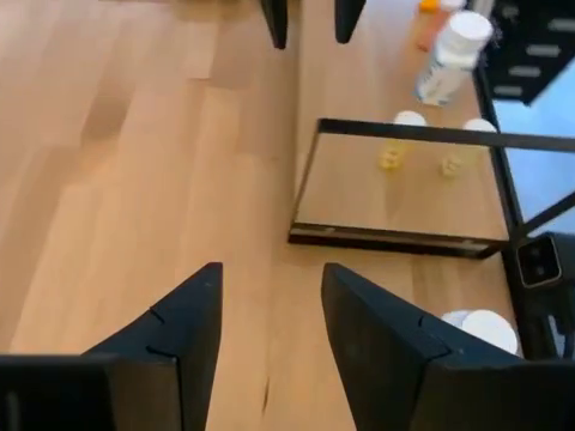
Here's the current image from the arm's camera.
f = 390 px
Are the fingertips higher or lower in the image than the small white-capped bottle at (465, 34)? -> lower
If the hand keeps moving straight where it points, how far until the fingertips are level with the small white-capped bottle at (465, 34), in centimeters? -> 29.6cm
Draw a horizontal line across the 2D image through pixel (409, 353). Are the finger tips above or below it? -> above
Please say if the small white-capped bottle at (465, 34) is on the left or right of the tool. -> right
